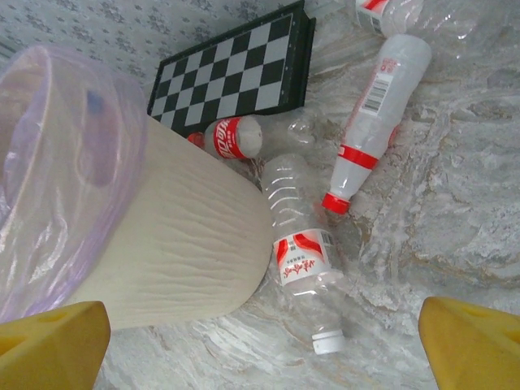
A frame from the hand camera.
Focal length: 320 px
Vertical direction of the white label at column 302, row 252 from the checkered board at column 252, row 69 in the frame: down
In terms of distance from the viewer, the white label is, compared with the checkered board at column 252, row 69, closer.
